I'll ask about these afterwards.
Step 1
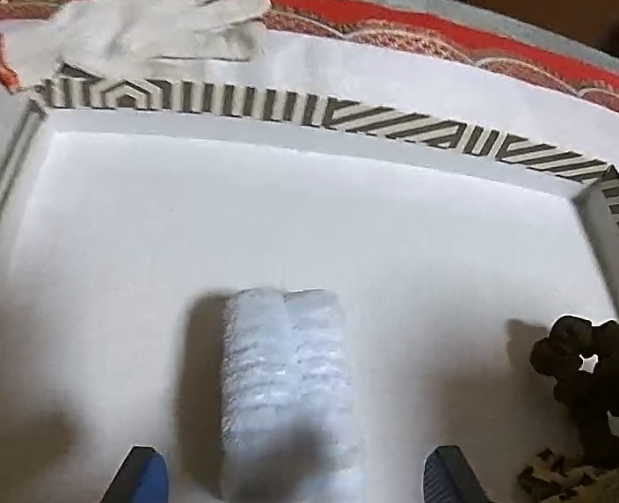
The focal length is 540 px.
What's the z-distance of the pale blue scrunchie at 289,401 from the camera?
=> 6.3 inches
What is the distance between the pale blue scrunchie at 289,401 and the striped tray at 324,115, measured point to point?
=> 6.3 inches
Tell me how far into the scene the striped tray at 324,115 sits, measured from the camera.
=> 10.6 inches
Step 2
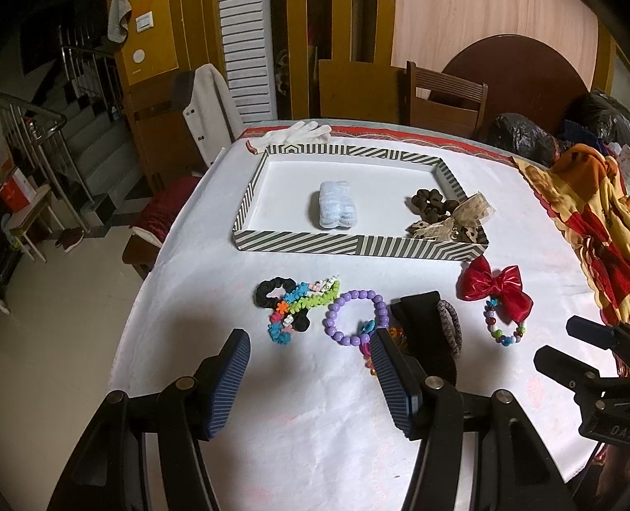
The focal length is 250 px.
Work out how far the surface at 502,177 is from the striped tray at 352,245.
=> 19.4 inches
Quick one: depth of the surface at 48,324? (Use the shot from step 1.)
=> 7.9 inches
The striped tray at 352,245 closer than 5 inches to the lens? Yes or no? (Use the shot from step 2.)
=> no
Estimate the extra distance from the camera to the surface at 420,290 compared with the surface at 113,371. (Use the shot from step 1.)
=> 2.2 inches
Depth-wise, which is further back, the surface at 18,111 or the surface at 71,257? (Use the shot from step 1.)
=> the surface at 18,111
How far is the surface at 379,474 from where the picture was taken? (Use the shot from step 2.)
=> 6.1 inches
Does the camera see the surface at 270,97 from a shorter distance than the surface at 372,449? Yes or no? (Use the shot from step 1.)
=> no
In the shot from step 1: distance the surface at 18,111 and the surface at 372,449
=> 10.3 inches
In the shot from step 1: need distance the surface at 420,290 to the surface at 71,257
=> 6.3 inches
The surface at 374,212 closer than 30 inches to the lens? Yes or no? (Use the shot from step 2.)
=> yes
